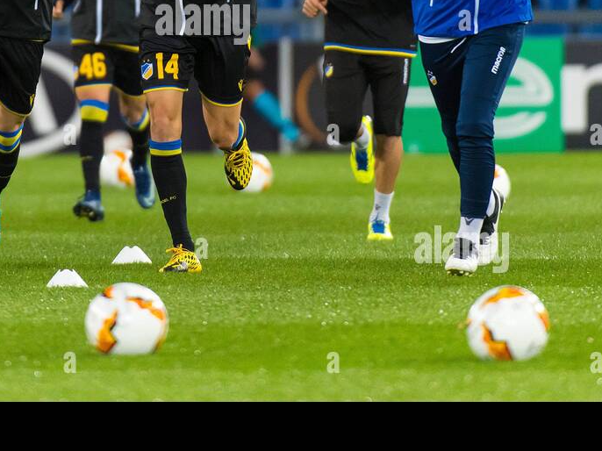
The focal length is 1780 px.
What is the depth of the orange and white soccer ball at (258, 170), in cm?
1420.3
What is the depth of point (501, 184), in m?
11.648
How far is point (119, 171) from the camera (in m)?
14.742
